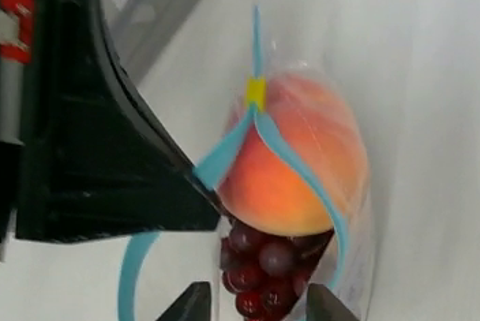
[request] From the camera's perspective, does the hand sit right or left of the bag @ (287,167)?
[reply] left
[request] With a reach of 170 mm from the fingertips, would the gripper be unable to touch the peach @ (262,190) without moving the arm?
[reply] no
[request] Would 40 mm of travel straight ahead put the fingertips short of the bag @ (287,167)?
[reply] yes
